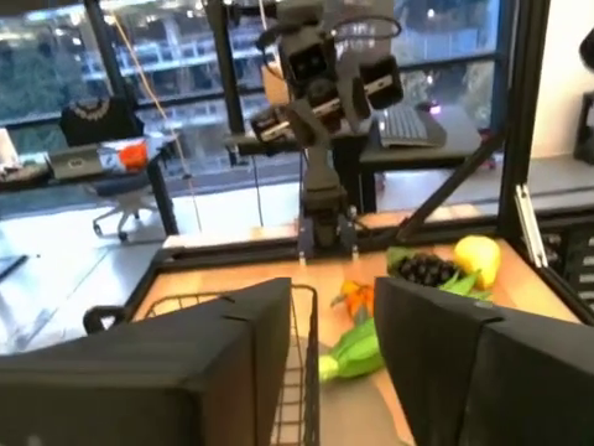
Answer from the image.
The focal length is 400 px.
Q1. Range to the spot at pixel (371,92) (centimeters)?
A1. 49.1 cm.

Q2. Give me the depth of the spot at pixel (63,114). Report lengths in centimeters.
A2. 320.7 cm.

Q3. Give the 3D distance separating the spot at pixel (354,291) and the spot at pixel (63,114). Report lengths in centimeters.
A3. 335.3 cm.

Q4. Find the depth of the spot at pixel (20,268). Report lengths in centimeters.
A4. 289.8 cm.

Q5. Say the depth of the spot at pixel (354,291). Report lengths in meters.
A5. 0.681 m.

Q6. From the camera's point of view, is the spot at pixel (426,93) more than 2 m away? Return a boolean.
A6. True

